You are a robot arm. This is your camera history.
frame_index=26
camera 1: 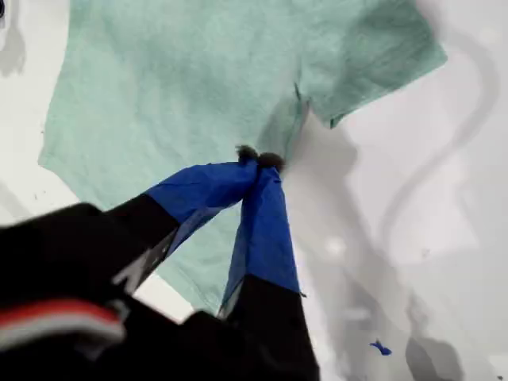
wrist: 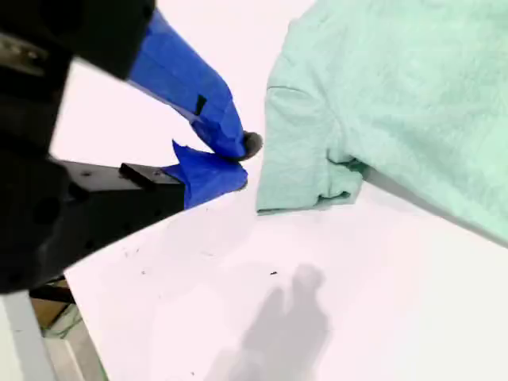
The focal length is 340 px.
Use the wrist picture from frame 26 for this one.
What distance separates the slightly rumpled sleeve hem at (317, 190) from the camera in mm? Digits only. 192
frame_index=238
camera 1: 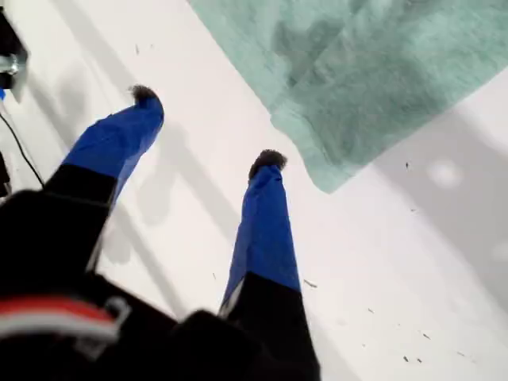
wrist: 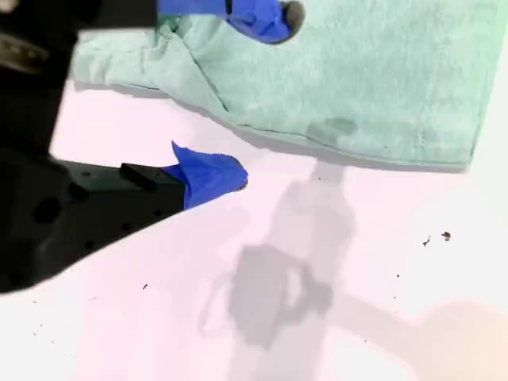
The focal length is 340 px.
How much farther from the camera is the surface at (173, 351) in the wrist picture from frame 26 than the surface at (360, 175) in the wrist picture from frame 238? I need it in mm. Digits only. 59
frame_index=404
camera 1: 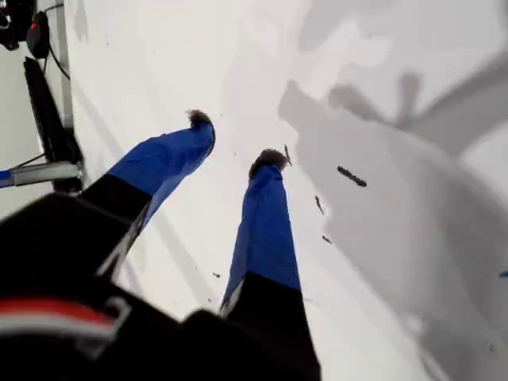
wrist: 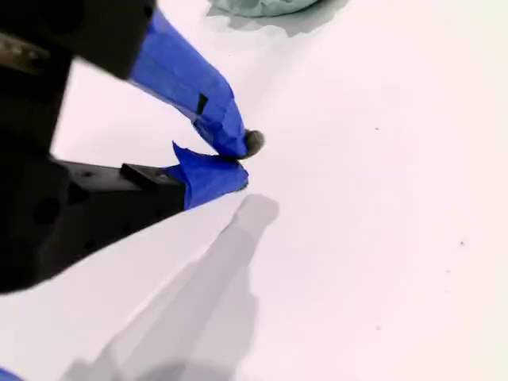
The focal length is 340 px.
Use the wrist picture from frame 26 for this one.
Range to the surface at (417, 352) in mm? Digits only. 142
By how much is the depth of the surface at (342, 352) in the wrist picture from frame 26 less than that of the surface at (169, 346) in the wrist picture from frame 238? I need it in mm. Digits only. 29
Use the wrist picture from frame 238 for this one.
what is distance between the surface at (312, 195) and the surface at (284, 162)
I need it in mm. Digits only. 25
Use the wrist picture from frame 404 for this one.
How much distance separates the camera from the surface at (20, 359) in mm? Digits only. 146
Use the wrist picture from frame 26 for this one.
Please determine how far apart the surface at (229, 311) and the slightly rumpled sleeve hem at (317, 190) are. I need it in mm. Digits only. 94
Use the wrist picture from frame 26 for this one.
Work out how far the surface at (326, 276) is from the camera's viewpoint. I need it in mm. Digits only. 178
